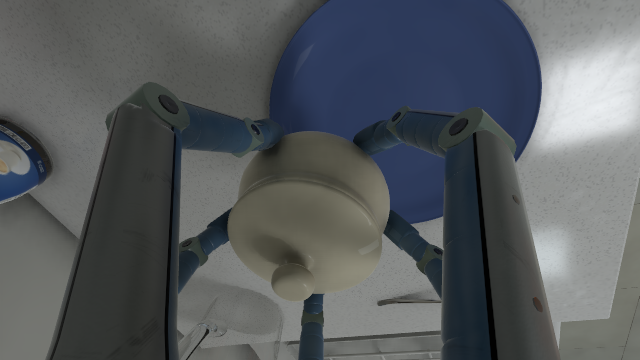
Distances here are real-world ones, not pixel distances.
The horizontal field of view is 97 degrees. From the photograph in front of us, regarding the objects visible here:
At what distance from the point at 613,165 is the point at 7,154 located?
0.541 m

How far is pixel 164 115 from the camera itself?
0.068 metres

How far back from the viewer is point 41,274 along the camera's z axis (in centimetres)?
34.5

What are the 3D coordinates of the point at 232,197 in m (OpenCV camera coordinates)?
(-0.095, 0.019, 0.308)

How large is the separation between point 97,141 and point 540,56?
39.7cm

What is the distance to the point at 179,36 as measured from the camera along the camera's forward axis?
0.223 m

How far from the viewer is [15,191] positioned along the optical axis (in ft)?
0.925

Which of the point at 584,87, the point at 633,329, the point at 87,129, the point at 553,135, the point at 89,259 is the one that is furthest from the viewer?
the point at 633,329

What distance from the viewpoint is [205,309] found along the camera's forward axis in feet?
1.457

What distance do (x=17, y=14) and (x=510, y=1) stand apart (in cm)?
37.4

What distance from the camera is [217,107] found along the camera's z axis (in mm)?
252

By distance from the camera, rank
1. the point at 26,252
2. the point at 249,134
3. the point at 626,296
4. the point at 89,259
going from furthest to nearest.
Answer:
1. the point at 626,296
2. the point at 26,252
3. the point at 249,134
4. the point at 89,259

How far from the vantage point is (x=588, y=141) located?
8.87 inches

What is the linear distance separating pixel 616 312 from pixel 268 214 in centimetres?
238.6

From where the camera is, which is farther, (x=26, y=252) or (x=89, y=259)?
(x=26, y=252)

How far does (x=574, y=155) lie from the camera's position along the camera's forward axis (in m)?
0.233

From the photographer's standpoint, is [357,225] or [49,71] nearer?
[357,225]

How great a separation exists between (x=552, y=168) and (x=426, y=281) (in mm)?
180

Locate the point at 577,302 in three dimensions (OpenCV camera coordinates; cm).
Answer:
(29.7, 14.1, 32.6)

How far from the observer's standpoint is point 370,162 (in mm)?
146

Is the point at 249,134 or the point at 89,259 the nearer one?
the point at 89,259

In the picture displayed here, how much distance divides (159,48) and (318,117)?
141 millimetres

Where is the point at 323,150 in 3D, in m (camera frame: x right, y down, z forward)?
(0.002, -0.014, 0.136)
